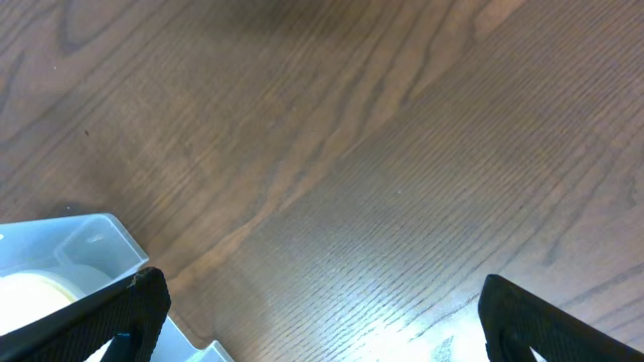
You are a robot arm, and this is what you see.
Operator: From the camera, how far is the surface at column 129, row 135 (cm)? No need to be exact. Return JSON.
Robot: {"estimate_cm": 31}
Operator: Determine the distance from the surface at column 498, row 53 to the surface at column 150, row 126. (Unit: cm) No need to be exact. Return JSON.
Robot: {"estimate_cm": 31}
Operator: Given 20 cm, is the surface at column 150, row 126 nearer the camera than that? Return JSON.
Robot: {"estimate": false}
